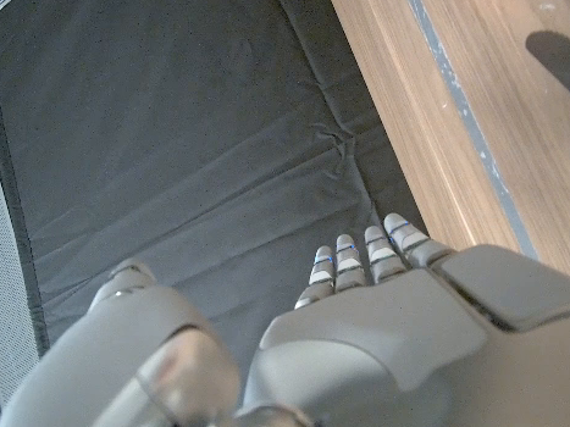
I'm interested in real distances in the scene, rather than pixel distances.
Measure how far the spot at (5,45) and the spot at (277,287) are from each other. Round it. approximately 94 centimeters
Measure how far the spot at (512,190) and the spot at (223,89) are from each other. Round it. approximately 54 centimeters
Measure how far the spot at (392,203) and the spot at (501,155) are from each other. Round it. approximately 29 centimeters
In terms of distance from the camera, does the spot at (223,89) exceed the spot at (501,155)? yes
Let me know the depth of the spot at (512,190). Round it. approximately 20 centimeters
